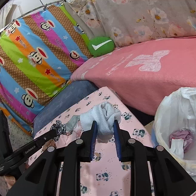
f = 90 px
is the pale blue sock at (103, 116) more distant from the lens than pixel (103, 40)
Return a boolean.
false
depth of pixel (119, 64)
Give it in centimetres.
The camera is 54.5 centimetres from pixel (119, 64).
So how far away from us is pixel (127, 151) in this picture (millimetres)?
It's roughly 64 millimetres from the lens.
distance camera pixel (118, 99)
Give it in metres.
Estimated at 0.389 metres.
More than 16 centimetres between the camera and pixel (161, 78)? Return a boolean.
true
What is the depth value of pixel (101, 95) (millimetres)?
Around 482 millimetres.
